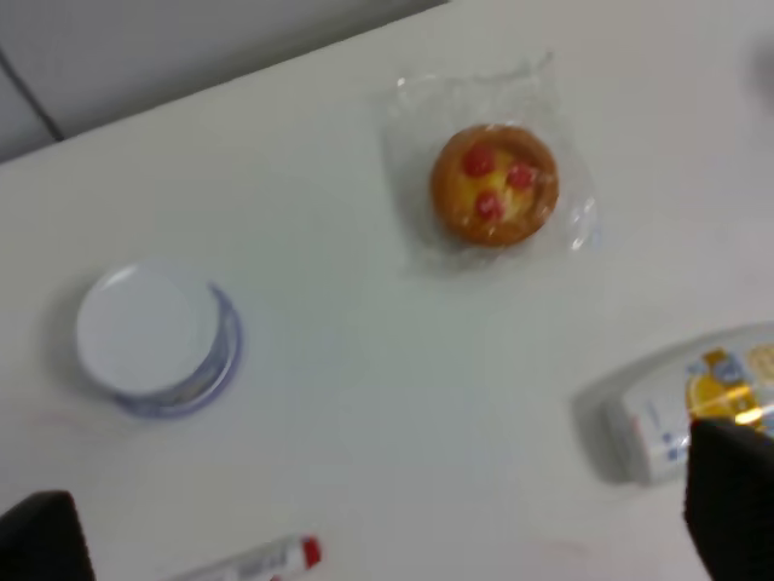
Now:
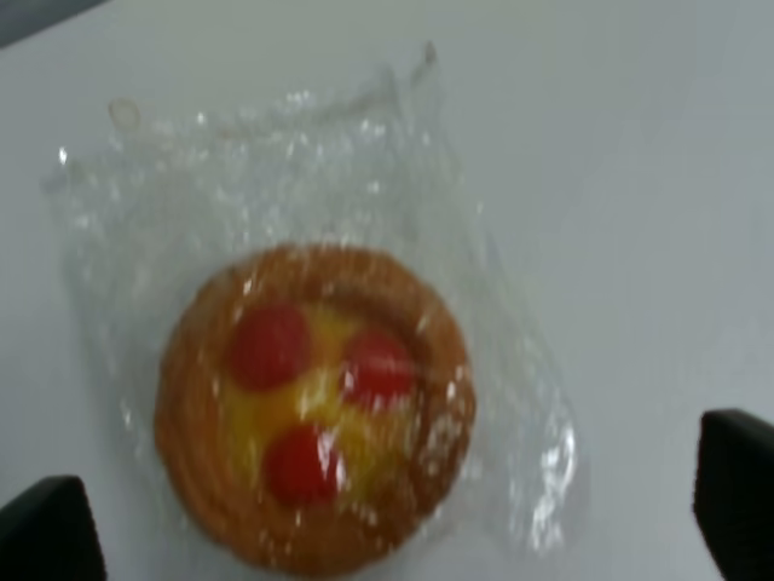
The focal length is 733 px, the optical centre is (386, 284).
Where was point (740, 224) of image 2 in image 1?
[708, 157]
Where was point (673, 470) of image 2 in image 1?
[664, 250]
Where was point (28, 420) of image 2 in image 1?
[404, 200]
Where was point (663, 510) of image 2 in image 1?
[658, 263]
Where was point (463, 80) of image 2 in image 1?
[588, 82]
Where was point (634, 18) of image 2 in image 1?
[669, 62]
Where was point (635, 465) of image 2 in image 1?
[649, 246]
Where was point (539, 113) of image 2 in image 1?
[621, 99]
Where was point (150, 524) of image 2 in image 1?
[450, 244]
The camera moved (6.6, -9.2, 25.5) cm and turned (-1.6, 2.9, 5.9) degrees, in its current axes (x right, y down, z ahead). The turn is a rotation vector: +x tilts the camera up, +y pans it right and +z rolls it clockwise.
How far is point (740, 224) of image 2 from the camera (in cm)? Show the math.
Match in image 1: (708, 157)
Lens distortion: small
With the camera's turn undone = (708, 157) rotated by (1.6, -2.9, -5.9) degrees = (651, 108)
Disparity in y = 108 - 224 = -116 px
Pixels from centre = 108 - 284 = -176 px
Depth = (focal length * move down - pixels from centre * move ahead) / disparity = (733 * (-9.2) - (-176) * 25.5) / (-116) = (-6743.6 - (-4488)) / (-116) = -2255.6 / (-116) = 19.4 cm
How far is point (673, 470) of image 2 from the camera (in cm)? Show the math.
Match in image 1: (664, 250)
Lens distortion: small
With the camera's turn undone = (664, 250) rotated by (1.6, -2.9, -5.9) degrees = (617, 204)
Disparity in y = 204 - 470 = -266 px
Pixels from centre = 204 - 284 = -80 px
Depth = (focal length * move down - pixels from centre * move ahead) / disparity = (733 * (-9.2) - (-80) * 25.5) / (-266) = (-6743.6 - (-2040)) / (-266) = -4703.6 / (-266) = 17.7 cm
